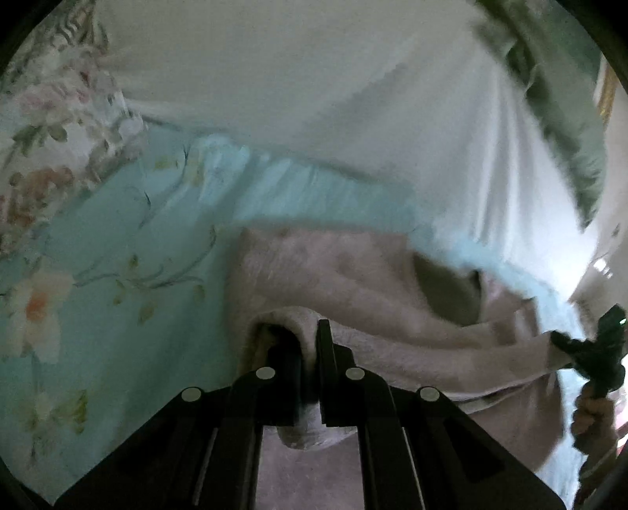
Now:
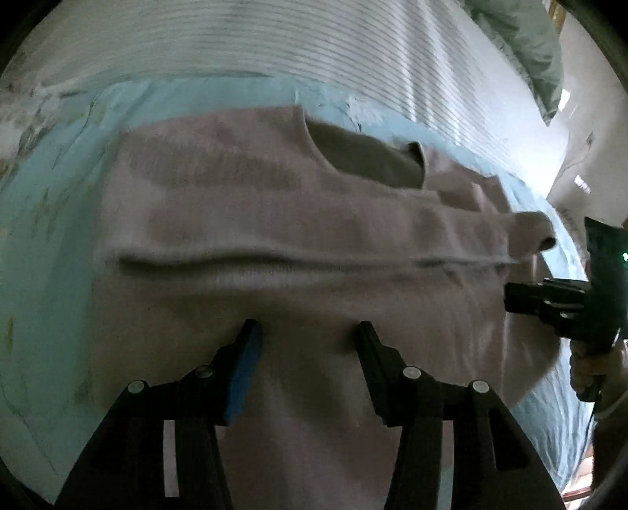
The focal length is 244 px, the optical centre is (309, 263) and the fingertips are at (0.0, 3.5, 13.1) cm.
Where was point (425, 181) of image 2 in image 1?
[482, 311]
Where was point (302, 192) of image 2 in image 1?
[408, 339]
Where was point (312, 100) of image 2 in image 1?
[409, 223]
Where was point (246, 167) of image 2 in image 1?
[369, 309]
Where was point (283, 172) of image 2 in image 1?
[399, 319]
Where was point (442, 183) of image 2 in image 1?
[494, 312]
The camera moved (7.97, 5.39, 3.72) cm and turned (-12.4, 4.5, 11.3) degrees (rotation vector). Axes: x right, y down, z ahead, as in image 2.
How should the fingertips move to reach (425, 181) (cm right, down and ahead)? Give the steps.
Same point in image 1: (482, 311)
Lens distortion: too large to triangulate
Depth ≈ 23.2 cm
Right of the camera ≈ 12.6 cm
Down from the camera ≈ -8.9 cm
Offset = (right, down, depth) - fingertips = (12.6, -8.9, 23.2) - (0.0, 3.5, 13.1) = (12.6, -12.4, 10.1) cm
Between the fingers? no
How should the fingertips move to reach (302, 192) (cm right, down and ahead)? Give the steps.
Same point in image 1: (408, 339)
Lens distortion: too large to triangulate
Depth ≈ 15.5 cm
Right of the camera = (x - centre x) × depth / focal length = (302 - 309) × 15.5 / 244 = -0.4 cm
Down from the camera = (y - centre y) × depth / focal length = (192 - 263) × 15.5 / 244 = -4.5 cm
Offset = (right, down, depth) - fingertips = (-0.4, -4.5, 15.5) - (0.0, 3.5, 13.1) = (-0.4, -8.0, 2.4) cm
Between the fingers? no
